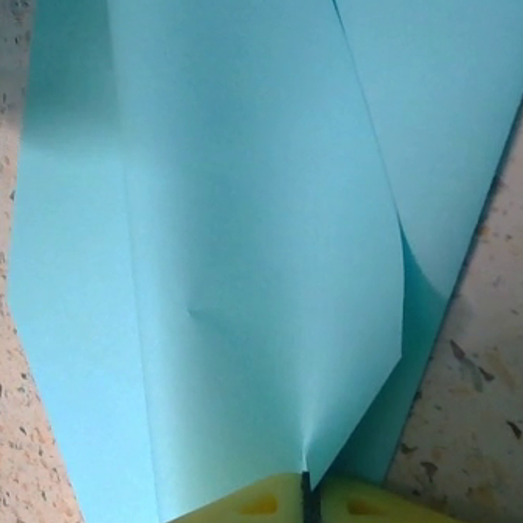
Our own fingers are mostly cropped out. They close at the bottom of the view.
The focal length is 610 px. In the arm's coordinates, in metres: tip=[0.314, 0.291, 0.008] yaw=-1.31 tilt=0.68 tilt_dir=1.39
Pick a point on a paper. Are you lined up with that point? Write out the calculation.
Paper: at (277, 86)
Spot straight below the gripper: (322, 500)
Error right in the picture: about -0.004 m
Error up in the picture: about 0.062 m
Picture right, in the arm's axes = (cos(yaw), sin(yaw)) = (cos(-1.31), sin(-1.31)) = (0.258, -0.966)
Picture up, in the arm's axes = (-sin(yaw), cos(yaw)) = (0.966, 0.258)
Move = error right * picture right + error up * picture up = -0.004 * (0.258, -0.966) + 0.062 * (0.966, 0.258) = (0.059, 0.020) m
Goal = tip + move = (0.314, 0.291) + (0.059, 0.020) = (0.373, 0.311) m
Distance to move = sqrt(0.059^2 + 0.020^2) = 0.062 m
Lined up (within 0.02 m)? 0.062 >= 0.02, so no
